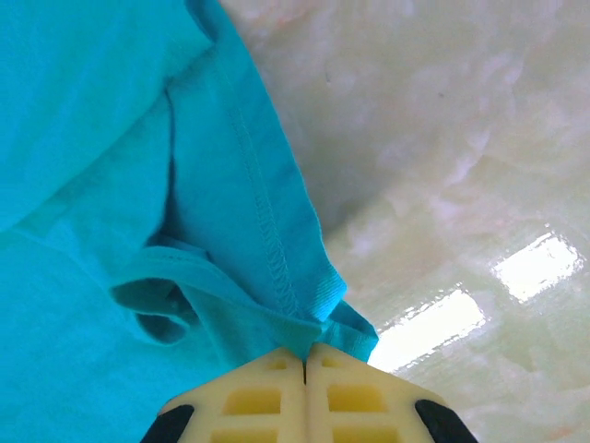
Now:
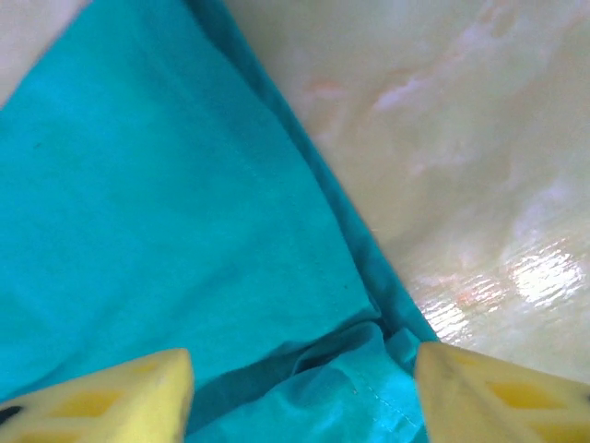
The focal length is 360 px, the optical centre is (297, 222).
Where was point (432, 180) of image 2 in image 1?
out of view
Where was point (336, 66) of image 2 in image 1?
out of view
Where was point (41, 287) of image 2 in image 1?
out of view
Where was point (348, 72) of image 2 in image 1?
out of view
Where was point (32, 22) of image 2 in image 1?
out of view
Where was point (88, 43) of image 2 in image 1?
out of view
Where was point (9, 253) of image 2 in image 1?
out of view
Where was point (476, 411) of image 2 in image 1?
on the gripper
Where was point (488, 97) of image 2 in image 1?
out of view
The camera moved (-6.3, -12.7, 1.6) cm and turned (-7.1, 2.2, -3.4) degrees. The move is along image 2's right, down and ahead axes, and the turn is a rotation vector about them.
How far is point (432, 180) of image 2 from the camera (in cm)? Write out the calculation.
Match in image 1: out of view, so can't triangulate
Depth ≈ 11.1 cm
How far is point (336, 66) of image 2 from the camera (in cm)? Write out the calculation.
Match in image 1: out of view, so can't triangulate
Depth ≈ 10.7 cm
